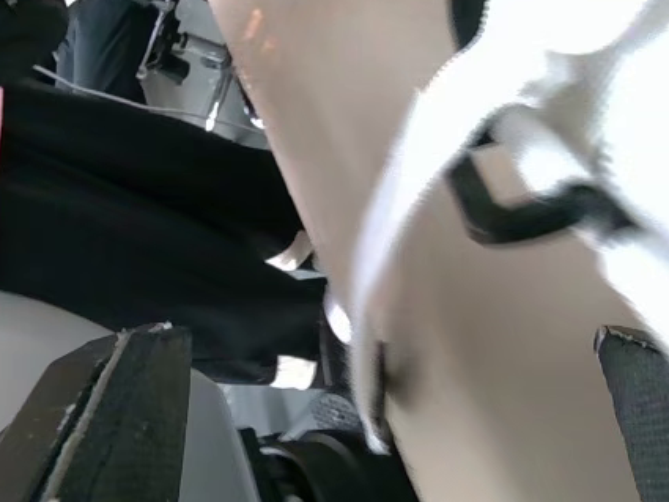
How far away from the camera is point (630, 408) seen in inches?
3.51

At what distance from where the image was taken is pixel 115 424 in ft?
0.227

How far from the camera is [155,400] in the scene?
8.2 cm

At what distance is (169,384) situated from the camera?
90 mm

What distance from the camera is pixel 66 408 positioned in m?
0.069

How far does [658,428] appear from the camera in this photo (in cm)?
8.1

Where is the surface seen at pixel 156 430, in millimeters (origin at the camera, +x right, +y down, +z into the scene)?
(-24, 24, 82)

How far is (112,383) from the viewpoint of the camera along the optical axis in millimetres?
74

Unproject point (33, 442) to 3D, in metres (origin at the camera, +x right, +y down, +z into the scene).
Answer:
(-0.032, 0.020, 0.064)

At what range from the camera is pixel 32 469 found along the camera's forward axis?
0.199 feet

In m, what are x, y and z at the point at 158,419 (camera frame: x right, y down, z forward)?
(-0.024, 0.023, 0.083)

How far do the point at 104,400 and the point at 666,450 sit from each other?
71mm

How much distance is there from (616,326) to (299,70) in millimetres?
152

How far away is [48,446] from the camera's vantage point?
63 mm
